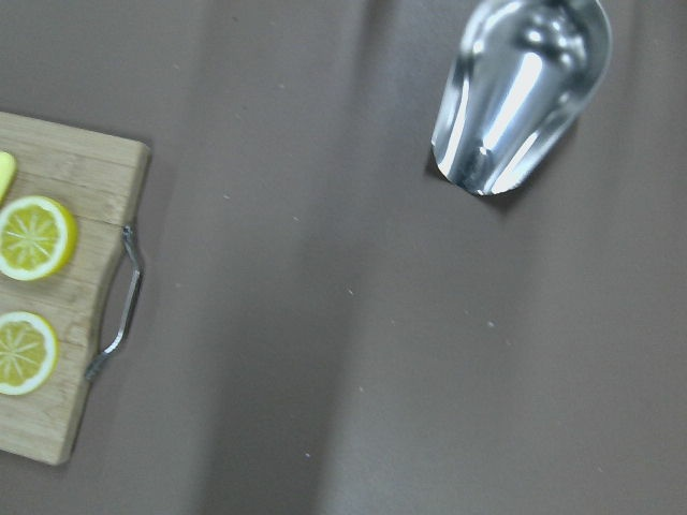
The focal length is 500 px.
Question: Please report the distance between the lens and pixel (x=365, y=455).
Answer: 35.3 centimetres

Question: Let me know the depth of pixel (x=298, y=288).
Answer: 36.8 centimetres

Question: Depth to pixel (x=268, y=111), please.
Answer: 38.5 centimetres

